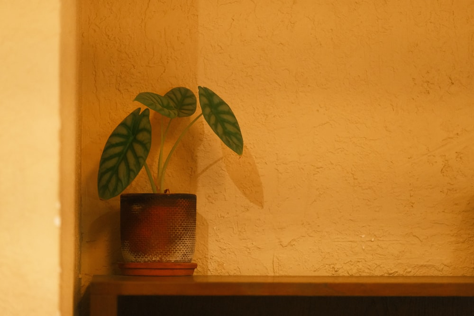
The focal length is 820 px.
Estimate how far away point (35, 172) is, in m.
1.018
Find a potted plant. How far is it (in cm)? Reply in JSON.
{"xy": [158, 209], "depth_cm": 129.9}
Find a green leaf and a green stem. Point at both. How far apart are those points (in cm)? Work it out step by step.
Green leaf: pixel (124, 154), depth ~ 127.6 cm
Green stem: pixel (171, 151), depth ~ 134.9 cm
Difference in the image plane ~ 6.8 cm
Depth difference = 134.9 - 127.6 = 7.3 cm
Total distance = sqrt(difference in the image plane**2 + depth difference**2) = sqrt(6.8**2 + 7.3**2) = 10.0 cm
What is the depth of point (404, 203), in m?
1.453
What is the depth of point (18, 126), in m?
1.017
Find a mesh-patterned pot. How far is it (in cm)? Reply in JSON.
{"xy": [157, 227], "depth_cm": 129.7}
